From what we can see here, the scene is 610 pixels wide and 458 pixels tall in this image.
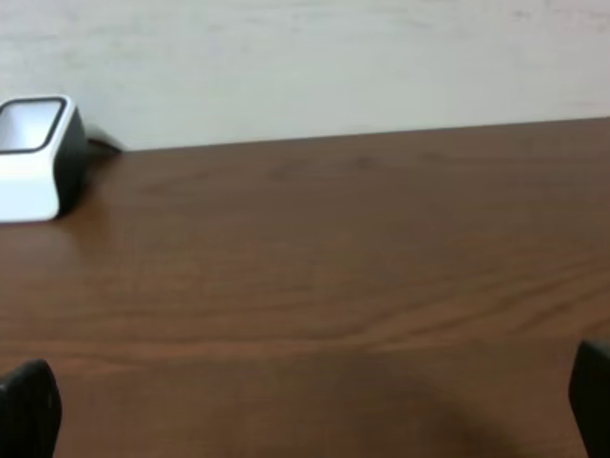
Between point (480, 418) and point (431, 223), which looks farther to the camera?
point (431, 223)

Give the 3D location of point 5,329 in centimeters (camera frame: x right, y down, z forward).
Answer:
(-21.2, 7.1, 35.6)

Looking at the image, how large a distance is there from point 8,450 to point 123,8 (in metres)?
0.53

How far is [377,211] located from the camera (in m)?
0.46

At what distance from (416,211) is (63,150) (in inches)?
13.25

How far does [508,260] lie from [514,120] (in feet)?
0.91

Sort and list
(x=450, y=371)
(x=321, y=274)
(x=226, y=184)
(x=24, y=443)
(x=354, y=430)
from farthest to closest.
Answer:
1. (x=226, y=184)
2. (x=321, y=274)
3. (x=450, y=371)
4. (x=354, y=430)
5. (x=24, y=443)

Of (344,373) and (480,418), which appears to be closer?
(480,418)

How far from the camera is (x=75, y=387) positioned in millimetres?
310

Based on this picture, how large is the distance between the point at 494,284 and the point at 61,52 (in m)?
0.49

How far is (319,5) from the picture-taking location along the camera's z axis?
0.52m

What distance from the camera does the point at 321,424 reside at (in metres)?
0.28

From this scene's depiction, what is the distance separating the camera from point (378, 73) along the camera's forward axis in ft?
1.85

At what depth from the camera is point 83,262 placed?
1.370 feet

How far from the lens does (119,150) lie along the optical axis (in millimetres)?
602

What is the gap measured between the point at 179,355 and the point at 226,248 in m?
0.12

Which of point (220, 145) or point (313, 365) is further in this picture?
point (220, 145)

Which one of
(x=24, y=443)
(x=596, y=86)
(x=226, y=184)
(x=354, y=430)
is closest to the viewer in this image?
(x=24, y=443)

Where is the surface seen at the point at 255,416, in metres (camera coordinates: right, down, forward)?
(-0.027, 0.105, 0.285)

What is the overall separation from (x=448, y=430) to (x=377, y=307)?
0.10 metres

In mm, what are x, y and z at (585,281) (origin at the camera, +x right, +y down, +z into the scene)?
(203, 38, 364)

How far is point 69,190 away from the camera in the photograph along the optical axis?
0.49m

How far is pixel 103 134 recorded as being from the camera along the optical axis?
1.941ft
